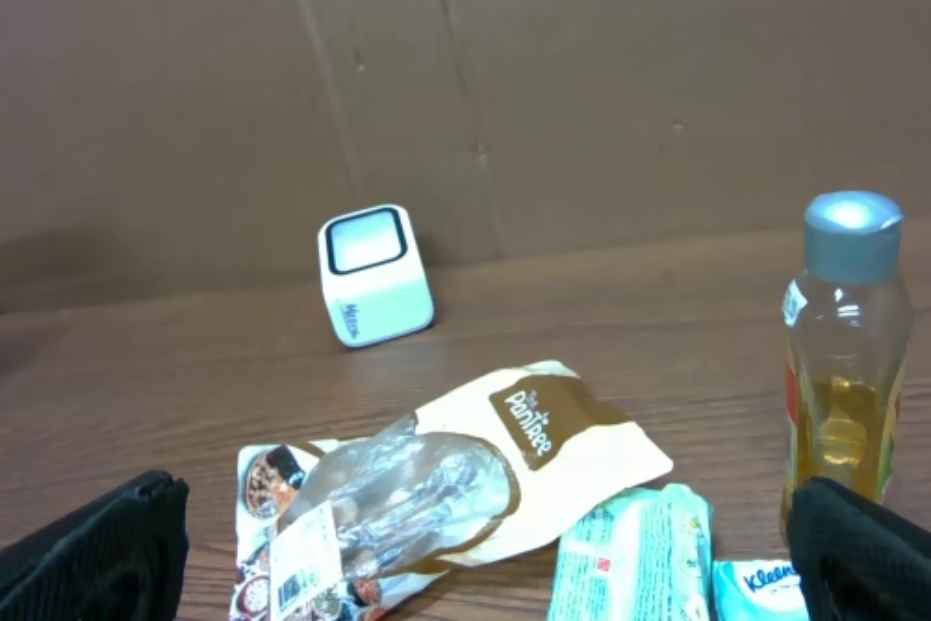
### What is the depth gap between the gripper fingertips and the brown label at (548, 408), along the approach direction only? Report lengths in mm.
approx. 216mm

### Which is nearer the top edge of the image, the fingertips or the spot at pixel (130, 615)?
the fingertips

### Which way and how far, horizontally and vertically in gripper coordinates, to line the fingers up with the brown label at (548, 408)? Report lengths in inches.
right by 1.0in; down by 5.5in

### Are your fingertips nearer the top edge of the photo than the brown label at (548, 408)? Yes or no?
no

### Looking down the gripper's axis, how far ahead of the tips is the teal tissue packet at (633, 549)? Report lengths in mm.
approx. 120mm

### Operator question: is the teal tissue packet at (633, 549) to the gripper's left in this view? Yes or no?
no

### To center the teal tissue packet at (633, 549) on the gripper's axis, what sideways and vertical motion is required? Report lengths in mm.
right by 57mm; down by 145mm

